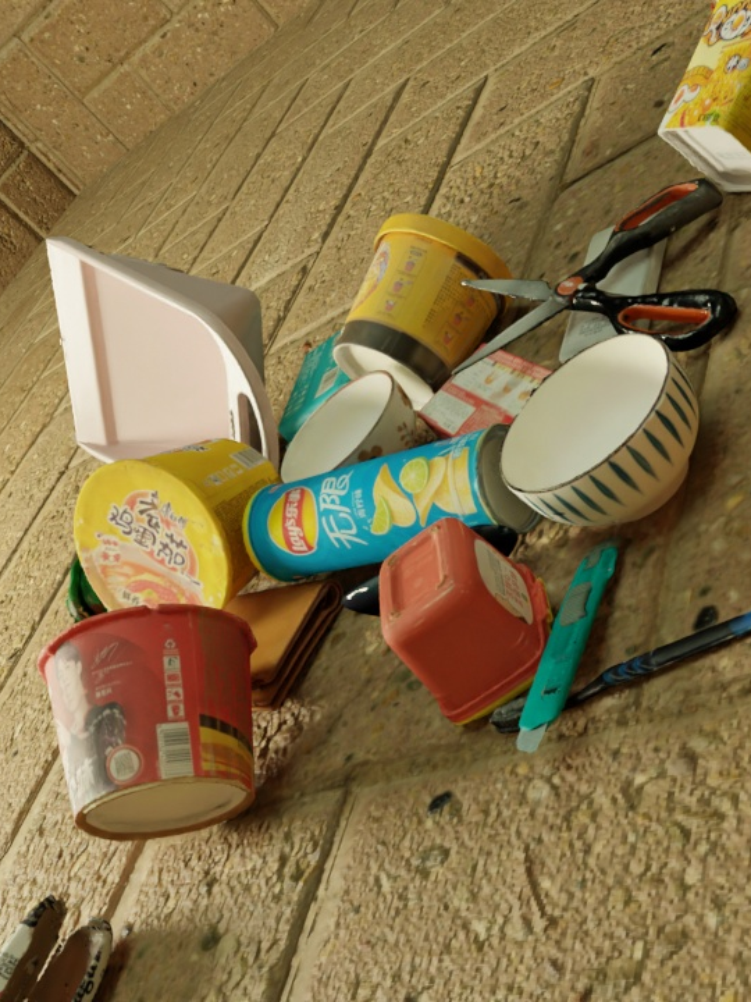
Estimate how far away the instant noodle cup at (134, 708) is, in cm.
79.0
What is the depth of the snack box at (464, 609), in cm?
70.1
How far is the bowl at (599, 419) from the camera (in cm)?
72.0
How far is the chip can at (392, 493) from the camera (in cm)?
83.9
